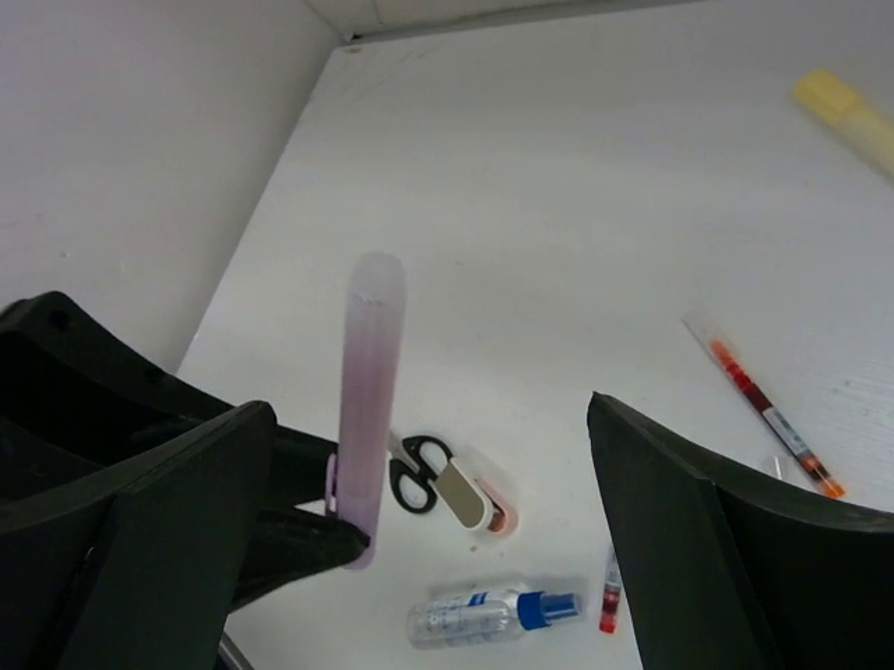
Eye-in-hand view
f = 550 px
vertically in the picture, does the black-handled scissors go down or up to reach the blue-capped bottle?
Down.

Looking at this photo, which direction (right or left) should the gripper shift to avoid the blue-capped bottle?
Left.

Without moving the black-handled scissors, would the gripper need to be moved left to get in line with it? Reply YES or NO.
YES.

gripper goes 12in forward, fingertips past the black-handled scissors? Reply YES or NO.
YES.

